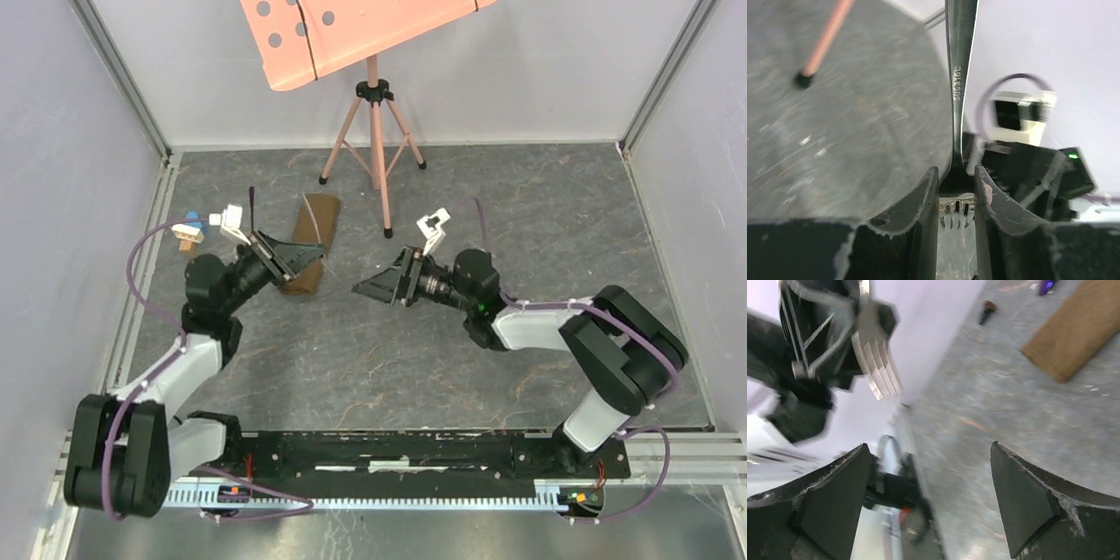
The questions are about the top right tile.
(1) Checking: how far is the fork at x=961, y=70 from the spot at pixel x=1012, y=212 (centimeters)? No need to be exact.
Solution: 7 cm
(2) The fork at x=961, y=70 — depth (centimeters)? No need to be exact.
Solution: 12 cm
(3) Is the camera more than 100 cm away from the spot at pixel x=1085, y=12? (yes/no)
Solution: no
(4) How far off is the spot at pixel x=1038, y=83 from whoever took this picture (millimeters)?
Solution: 783 mm
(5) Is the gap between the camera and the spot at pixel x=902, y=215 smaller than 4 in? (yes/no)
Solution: yes
